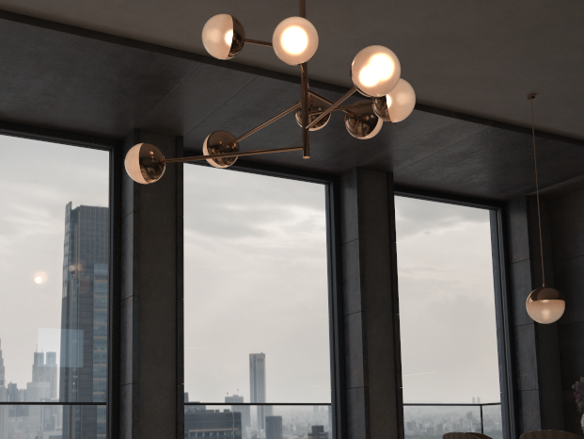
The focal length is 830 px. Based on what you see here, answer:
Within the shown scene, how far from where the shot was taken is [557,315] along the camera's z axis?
5275 mm

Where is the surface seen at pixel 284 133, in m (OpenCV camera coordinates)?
(-0.06, -0.62, 6.15)

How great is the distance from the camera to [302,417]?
6442 mm

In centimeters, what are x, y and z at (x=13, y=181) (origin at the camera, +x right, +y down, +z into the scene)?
(-192, -26, 573)

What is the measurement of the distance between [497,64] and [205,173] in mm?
2375

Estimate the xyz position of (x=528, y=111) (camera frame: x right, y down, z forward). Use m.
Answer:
(1.66, -0.75, 6.02)

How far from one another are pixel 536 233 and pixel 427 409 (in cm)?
203

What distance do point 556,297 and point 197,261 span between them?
2609 mm

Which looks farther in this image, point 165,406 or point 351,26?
point 165,406

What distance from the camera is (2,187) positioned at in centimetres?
568

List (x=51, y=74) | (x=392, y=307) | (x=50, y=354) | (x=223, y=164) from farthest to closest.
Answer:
(x=392, y=307)
(x=50, y=354)
(x=51, y=74)
(x=223, y=164)

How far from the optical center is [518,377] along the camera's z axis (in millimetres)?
7615

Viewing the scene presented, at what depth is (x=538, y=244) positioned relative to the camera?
7.85m

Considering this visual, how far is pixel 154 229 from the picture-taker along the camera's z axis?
19.3 ft

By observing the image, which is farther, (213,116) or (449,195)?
(449,195)

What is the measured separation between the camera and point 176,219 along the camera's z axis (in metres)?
5.99

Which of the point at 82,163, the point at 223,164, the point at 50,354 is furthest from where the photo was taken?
the point at 82,163

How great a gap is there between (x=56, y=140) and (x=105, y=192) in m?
0.49

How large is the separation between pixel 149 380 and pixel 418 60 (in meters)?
2.72

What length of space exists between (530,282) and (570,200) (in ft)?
2.81

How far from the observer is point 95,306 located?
5.81 meters

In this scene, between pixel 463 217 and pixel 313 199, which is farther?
pixel 463 217

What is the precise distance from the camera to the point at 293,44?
3429 mm
